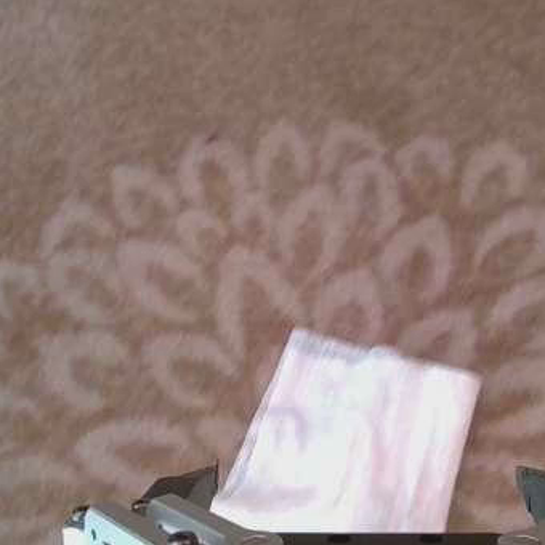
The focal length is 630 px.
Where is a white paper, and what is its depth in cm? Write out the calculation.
Location: (355, 441)
Edge pixels: (253, 421), (456, 471)
Apparent size = sqrt((456 - 253)**2 + (471 - 421)**2) = 209 px
True size ~ 9.5 cm
Distance from the camera = focal length * true size / apparent size = 630 * 9.5 / 209 = 28.6 cm
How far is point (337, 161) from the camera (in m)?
0.371
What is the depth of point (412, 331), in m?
0.317
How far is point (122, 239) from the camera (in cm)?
34.7
